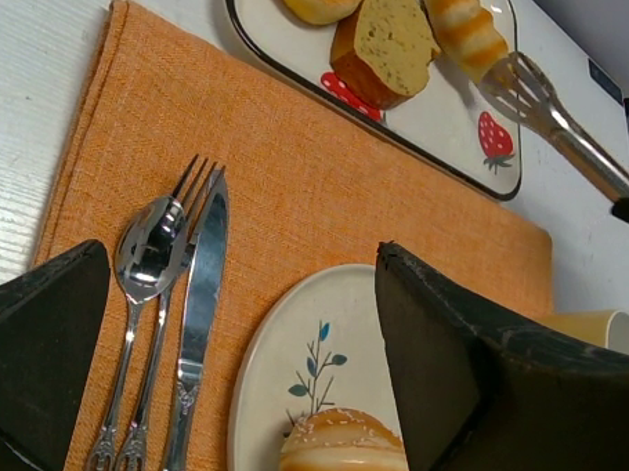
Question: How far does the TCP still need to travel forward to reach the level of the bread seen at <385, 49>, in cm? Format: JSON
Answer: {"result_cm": 27.7}

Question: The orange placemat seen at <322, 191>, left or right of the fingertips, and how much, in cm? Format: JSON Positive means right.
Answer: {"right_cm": 4.7}

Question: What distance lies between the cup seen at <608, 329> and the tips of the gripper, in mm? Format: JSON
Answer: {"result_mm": 344}

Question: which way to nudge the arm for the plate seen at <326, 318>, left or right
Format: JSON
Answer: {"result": "right"}

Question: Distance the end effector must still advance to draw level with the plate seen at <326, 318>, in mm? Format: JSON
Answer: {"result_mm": 75}

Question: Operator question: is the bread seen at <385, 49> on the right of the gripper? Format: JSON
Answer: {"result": true}

